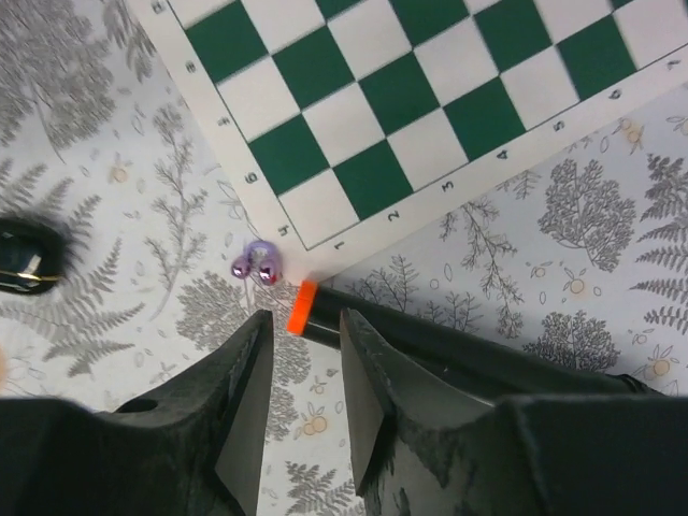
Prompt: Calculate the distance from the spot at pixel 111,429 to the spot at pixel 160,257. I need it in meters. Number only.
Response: 0.26

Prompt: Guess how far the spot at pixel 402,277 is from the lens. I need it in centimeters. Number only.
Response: 30

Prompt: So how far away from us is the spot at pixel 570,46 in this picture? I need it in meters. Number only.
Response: 0.28

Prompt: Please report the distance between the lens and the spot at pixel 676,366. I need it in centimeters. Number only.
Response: 32

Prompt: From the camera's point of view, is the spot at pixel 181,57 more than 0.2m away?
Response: yes

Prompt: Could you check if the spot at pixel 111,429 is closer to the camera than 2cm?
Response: no

